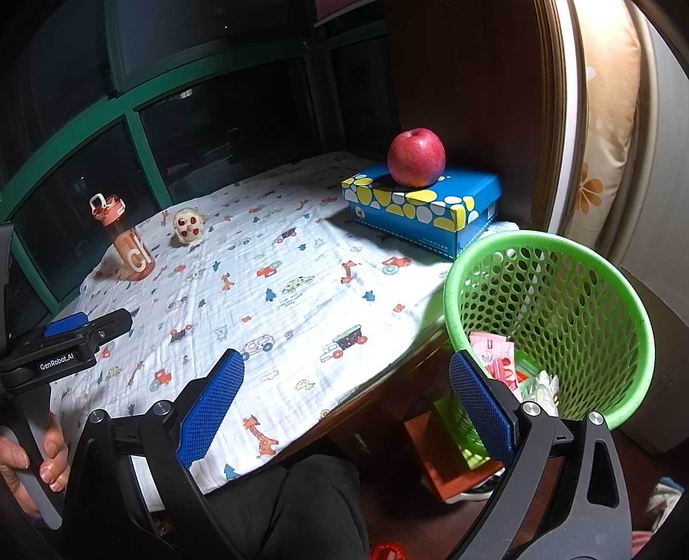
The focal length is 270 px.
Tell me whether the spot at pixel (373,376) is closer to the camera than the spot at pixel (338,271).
Yes

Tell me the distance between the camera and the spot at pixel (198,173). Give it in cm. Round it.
69

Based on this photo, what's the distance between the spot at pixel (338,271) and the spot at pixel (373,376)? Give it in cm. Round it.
18

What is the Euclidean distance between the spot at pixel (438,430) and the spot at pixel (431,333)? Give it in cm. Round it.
26

